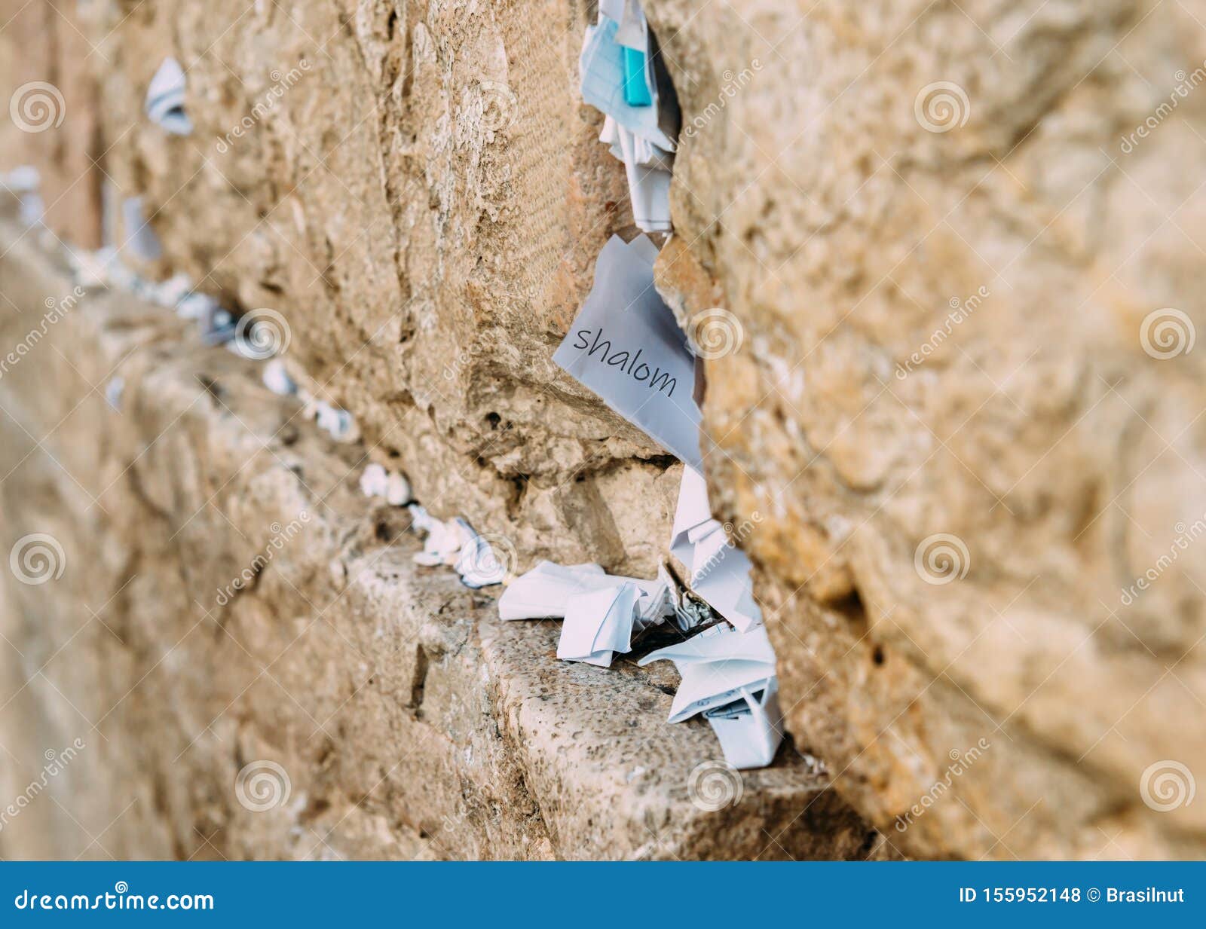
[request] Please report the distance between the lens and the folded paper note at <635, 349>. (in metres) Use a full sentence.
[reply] Relative to the camera, the folded paper note at <635, 349> sits at a depth of 0.467 metres.
